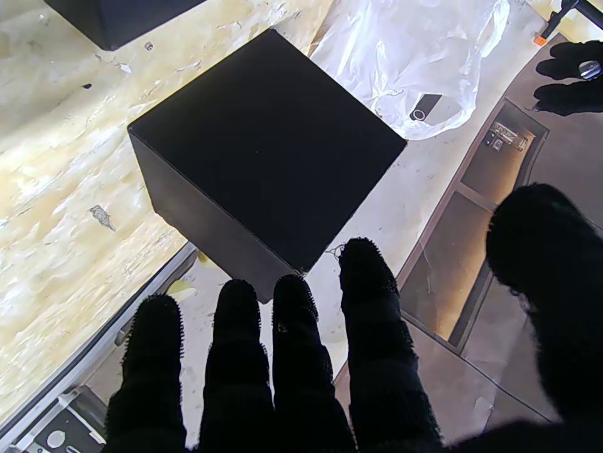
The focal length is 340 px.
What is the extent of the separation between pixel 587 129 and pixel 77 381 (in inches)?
48.81

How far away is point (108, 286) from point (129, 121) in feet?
0.823

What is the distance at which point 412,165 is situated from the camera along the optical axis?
2.350ft

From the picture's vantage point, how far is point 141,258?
0.424 meters

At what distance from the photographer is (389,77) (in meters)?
0.367

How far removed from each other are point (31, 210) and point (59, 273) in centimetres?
10.1

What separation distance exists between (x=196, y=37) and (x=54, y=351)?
388 millimetres

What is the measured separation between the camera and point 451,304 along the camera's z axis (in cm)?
59.1

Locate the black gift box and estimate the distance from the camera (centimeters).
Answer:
(265, 150), 23.2 centimeters

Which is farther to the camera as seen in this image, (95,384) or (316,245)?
(95,384)

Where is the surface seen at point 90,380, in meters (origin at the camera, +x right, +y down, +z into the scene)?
(-0.309, 0.226, 0.525)

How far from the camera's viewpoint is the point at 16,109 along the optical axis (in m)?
0.155

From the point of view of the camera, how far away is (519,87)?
887 mm

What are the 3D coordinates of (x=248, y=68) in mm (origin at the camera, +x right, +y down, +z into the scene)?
(-38, -115, 252)

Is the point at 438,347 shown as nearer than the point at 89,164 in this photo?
No

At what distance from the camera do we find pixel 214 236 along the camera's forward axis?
275 mm

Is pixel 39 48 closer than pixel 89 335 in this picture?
Yes

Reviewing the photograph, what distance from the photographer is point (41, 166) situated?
190mm
